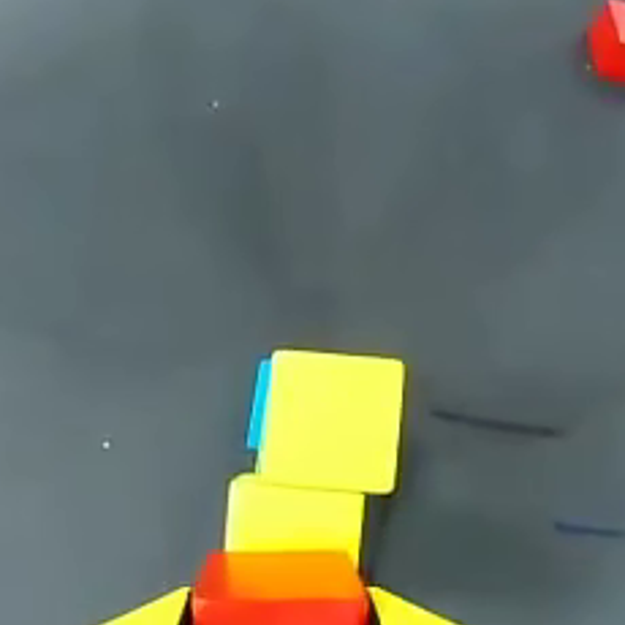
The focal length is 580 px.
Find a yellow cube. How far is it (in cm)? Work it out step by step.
Pixel: (332, 408)
Endpoints: (325, 487), (338, 354)
Span in pixels = sqrt((338 - 325)^2 + (487 - 354)^2) = 134 px
Real span: about 2.9 cm
Distance = focal length * real span / span in pixels = 580 * 2.9 / 134 = 12.6 cm
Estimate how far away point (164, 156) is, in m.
0.224
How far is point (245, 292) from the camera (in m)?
0.218
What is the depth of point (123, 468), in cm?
21.4
